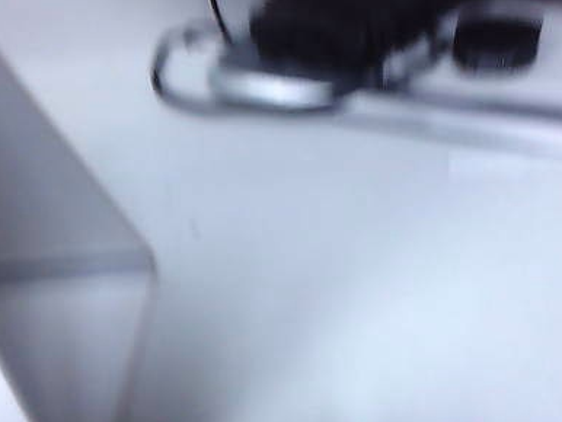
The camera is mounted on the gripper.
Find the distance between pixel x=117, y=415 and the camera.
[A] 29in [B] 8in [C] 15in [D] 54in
B
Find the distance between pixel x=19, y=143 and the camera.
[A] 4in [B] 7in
B
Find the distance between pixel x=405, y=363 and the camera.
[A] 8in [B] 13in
A
